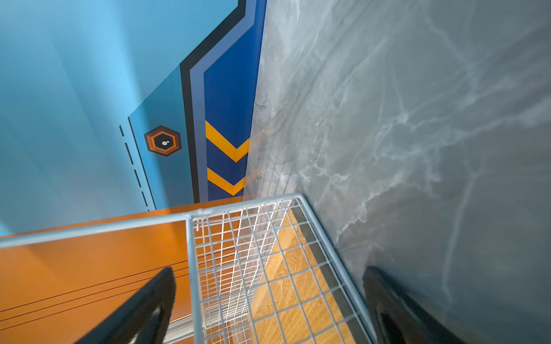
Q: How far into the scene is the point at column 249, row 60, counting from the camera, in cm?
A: about 24.2 cm
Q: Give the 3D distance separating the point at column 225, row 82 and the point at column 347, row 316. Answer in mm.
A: about 250 mm
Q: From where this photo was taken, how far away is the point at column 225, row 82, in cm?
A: about 24.8 cm
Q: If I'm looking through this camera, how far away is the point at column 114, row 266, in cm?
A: about 40.1 cm
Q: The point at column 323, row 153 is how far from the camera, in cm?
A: about 12.1 cm
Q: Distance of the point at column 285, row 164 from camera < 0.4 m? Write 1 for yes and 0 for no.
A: 1
